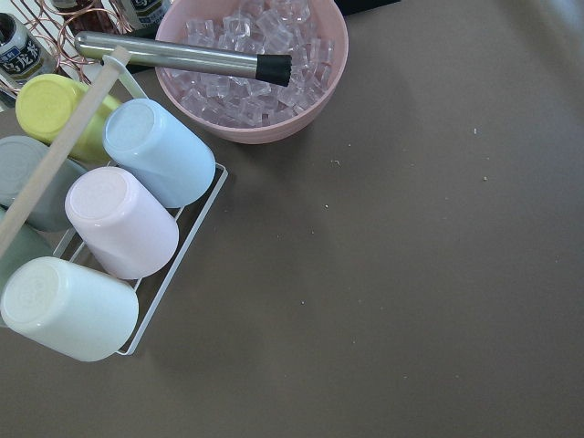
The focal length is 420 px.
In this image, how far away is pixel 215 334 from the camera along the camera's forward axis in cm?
44.5

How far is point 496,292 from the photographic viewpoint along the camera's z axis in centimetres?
44.3

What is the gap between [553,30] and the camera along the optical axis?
0.53 m

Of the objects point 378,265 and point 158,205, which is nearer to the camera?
point 158,205

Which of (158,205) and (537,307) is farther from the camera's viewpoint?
(537,307)

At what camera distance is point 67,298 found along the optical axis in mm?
302

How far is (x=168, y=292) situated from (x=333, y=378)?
196 millimetres

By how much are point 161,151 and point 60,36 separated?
33.4 cm

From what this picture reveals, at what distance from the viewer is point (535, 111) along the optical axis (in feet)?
1.63

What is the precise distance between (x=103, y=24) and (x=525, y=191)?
0.56 m

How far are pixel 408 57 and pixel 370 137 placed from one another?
4.76 inches

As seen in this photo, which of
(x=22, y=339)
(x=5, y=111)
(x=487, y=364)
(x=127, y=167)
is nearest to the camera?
(x=127, y=167)

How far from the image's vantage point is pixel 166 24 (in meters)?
0.45

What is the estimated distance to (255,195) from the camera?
486 millimetres

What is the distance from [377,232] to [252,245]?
0.14 metres

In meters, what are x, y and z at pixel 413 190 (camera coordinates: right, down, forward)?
(0.137, -0.035, 0.478)

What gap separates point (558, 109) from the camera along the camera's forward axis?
49.6cm

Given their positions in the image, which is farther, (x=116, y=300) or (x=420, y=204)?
(x=420, y=204)

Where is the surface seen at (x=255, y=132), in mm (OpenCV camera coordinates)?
(-36, -86, 411)

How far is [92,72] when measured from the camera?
1.782 feet

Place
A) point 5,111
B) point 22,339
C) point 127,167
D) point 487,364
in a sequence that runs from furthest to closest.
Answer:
1. point 5,111
2. point 22,339
3. point 487,364
4. point 127,167

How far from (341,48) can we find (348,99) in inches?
3.56

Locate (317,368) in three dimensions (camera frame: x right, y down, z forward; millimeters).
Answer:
(25, 149, 431)
